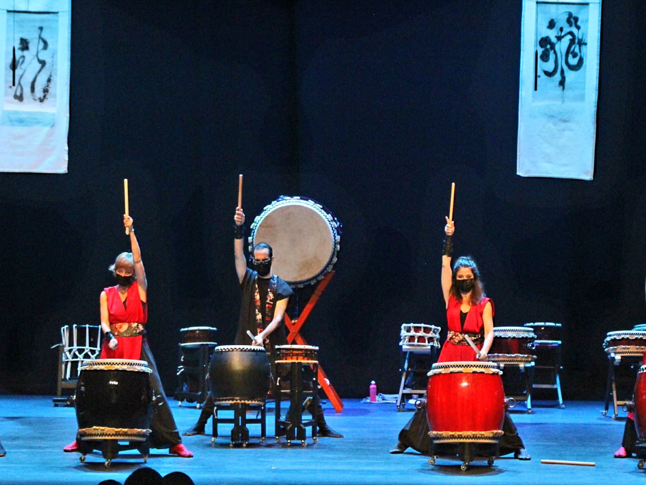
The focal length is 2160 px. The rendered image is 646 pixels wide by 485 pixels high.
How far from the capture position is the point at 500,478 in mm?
10140

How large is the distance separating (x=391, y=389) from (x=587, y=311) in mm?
1956

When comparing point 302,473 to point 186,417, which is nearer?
point 302,473

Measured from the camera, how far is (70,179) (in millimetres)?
20059

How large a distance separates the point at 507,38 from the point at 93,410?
9731 mm

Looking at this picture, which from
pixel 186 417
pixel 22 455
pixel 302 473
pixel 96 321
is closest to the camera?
pixel 302 473

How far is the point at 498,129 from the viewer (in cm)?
2011

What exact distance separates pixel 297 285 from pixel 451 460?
16.4 ft

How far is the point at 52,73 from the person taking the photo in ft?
64.5

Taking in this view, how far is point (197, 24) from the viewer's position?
65.5ft

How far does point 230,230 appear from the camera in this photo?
783 inches

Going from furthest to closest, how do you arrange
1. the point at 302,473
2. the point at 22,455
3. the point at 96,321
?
1. the point at 96,321
2. the point at 22,455
3. the point at 302,473

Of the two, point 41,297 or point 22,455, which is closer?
point 22,455

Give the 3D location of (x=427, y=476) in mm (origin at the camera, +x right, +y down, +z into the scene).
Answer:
(494, 1106, 10234)

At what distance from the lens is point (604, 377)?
20262 mm

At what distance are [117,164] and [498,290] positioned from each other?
12.2ft

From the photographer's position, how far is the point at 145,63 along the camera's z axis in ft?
65.9

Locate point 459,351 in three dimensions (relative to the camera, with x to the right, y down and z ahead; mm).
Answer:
(749, 599, 11855)

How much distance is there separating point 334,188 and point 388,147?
2.07 feet

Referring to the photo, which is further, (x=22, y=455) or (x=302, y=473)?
(x=22, y=455)

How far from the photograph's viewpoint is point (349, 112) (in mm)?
20008

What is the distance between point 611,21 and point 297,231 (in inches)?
190

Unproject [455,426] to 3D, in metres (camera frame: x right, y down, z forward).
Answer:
(0.68, 0.95, 11.09)
